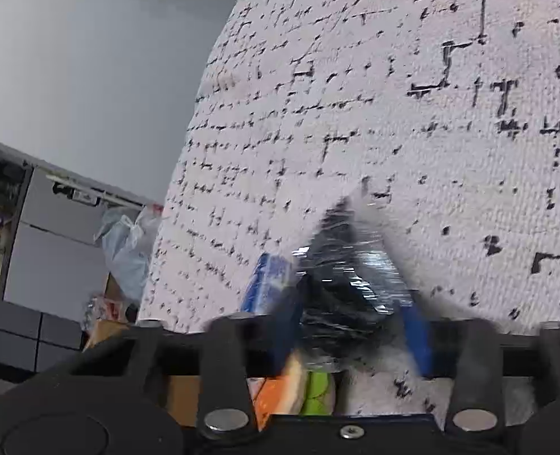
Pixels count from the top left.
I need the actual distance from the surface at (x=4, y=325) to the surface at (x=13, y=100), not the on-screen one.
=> 84 in.
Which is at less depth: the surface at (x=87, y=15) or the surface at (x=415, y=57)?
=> The surface at (x=415, y=57).
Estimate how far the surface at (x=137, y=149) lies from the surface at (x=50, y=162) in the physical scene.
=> 12 in.
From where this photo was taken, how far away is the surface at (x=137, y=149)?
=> 54 in.
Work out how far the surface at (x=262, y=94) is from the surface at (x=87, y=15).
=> 48 in.
